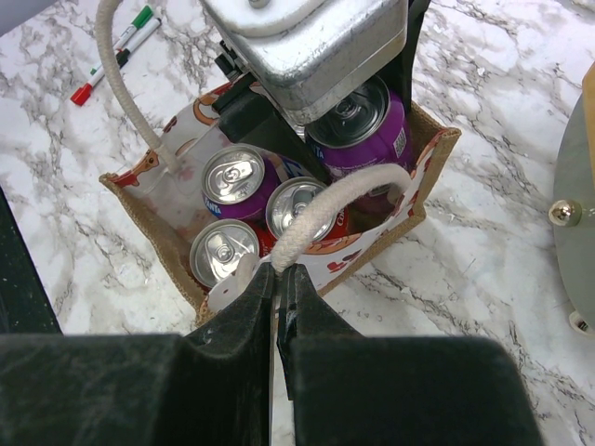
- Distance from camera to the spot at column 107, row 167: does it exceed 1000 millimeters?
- No.
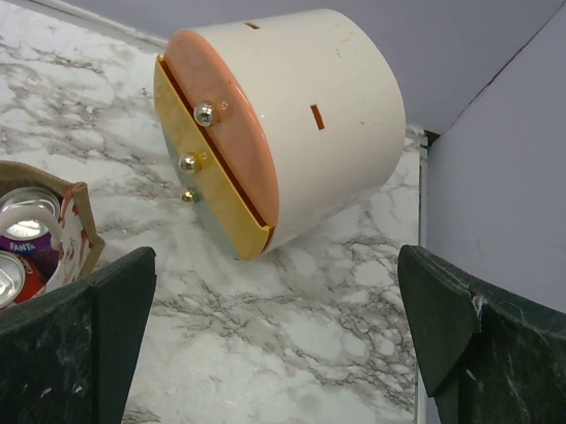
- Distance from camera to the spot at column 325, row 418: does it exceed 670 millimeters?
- No.
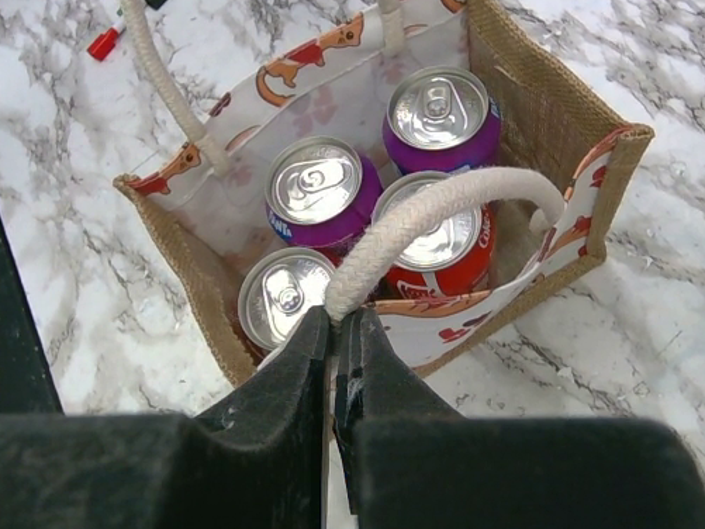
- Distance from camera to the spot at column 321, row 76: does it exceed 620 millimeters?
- No.
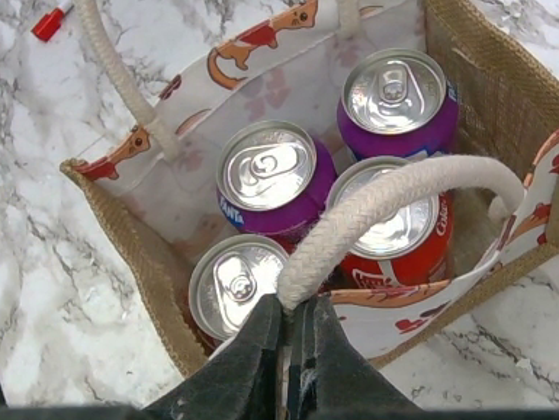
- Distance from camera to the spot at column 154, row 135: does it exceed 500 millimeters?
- No.
